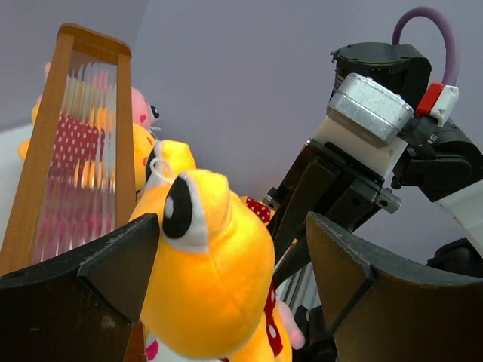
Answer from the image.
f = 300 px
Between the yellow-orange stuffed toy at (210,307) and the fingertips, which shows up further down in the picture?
The yellow-orange stuffed toy at (210,307) is further down in the picture.

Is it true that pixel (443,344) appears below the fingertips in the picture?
Yes.

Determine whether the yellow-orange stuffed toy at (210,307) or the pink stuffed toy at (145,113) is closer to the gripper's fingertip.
My pick is the yellow-orange stuffed toy.

